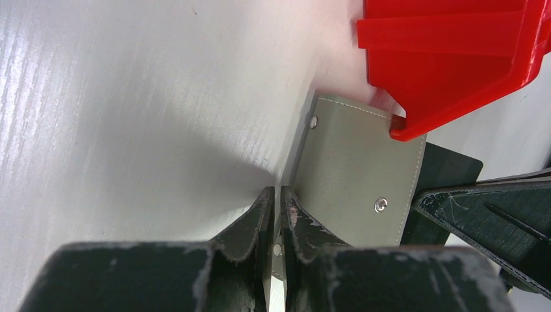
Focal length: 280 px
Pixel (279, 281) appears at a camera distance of 7 inches.
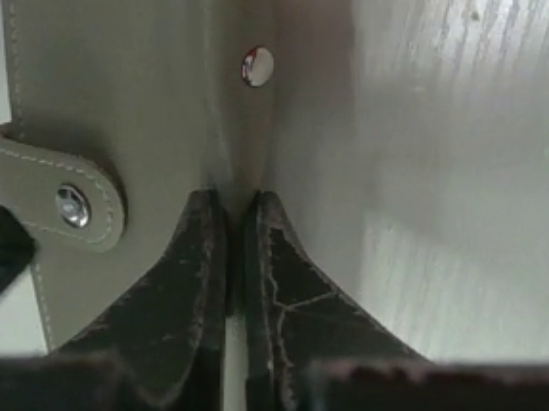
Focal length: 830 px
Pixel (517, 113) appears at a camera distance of 5 inches.
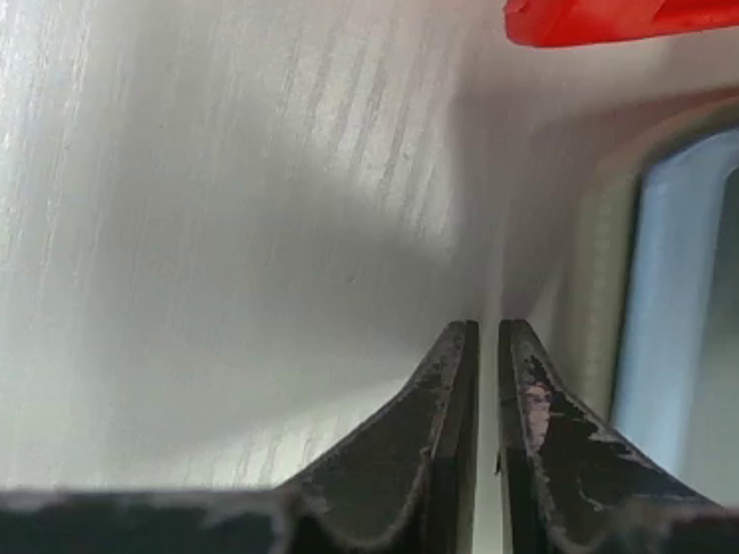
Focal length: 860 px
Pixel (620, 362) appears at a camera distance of 6 inches.
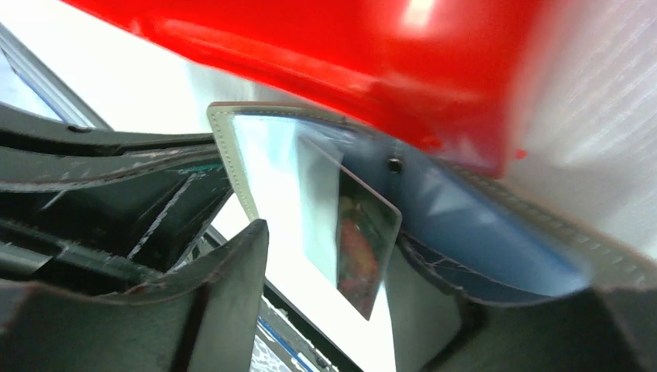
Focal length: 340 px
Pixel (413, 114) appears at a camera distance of 4 inches.
